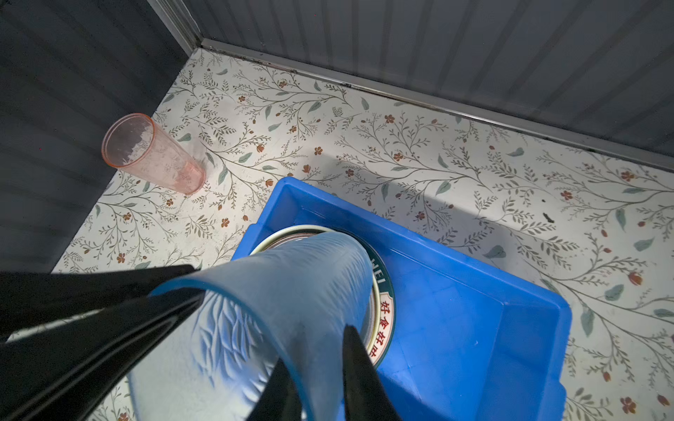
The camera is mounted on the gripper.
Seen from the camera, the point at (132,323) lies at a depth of 7 cm.
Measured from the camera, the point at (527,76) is 37 cm away.
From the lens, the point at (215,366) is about 11 cm away.
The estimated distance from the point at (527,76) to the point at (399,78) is 20 cm.
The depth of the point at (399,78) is 47 cm.
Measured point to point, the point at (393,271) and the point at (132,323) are 34 cm apart.
